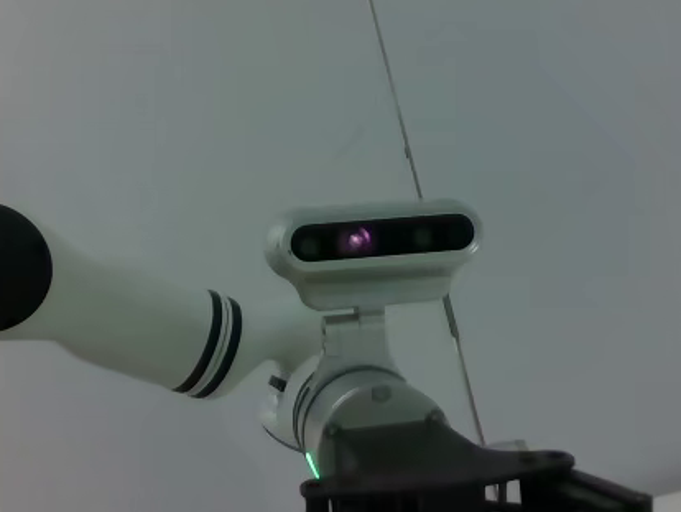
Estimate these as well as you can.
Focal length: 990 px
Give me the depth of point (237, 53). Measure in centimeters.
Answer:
about 79.6 cm
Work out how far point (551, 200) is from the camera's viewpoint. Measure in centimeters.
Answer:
about 83.0 cm
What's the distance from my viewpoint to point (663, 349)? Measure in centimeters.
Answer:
about 85.3 cm
